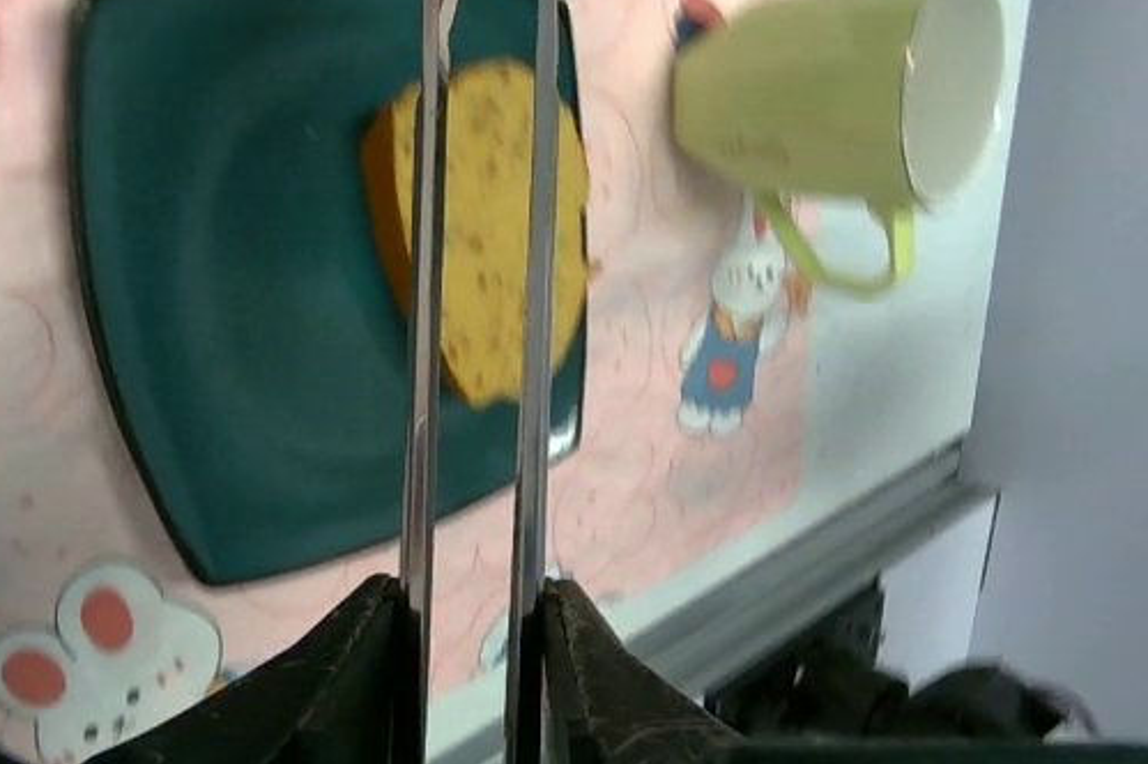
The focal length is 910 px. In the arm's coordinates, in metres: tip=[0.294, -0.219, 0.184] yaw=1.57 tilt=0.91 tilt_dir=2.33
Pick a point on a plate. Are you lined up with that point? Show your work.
Plate: at (233, 79)
Spot straight below the gripper: (128, 437)
Error right in the image ≈ 0.038 m
Error up in the image ≈ 0.095 m
Image right, in the arm's axes = (cos(yaw), sin(yaw)) = (cos(1.57), sin(1.57)) = (0.001, 1.000)
Image up, in the arm's axes = (-sin(yaw), cos(yaw)) = (-1.000, 0.001)
Move = error right × image right + error up × image up = 0.038 × (0.001, 1.000) + 0.095 × (-1.000, 0.001) = (-0.095, 0.038) m
Target = tip + move = (0.294, -0.219) + (-0.095, 0.038) = (0.199, -0.181) m
Length of the move = √((-0.095)² + 0.038²) = 0.102 m
Lined up (within 0.02 m)? 0.102 ≥ 0.02, so no
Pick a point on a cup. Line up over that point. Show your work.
Cup: at (852, 86)
Spot straight below the gripper: (128, 437)
Error right in the image ≈ 0.231 m
Error up in the image ≈ 0.102 m
Image right, in the arm's axes = (cos(yaw), sin(yaw)) = (cos(1.57), sin(1.57)) = (0.001, 1.000)
Image up, in the arm's axes = (-sin(yaw), cos(yaw)) = (-1.000, 0.001)
Move = error right × image right + error up × image up = 0.231 × (0.001, 1.000) + 0.102 × (-1.000, 0.001) = (-0.102, 0.231) m
Target = tip + move = (0.294, -0.219) + (-0.102, 0.231) = (0.192, 0.012) m
Length of the move = √((-0.102)² + 0.231²) = 0.253 m
Lined up before the move (within 0.02 m)? 0.253 ≥ 0.02, so no
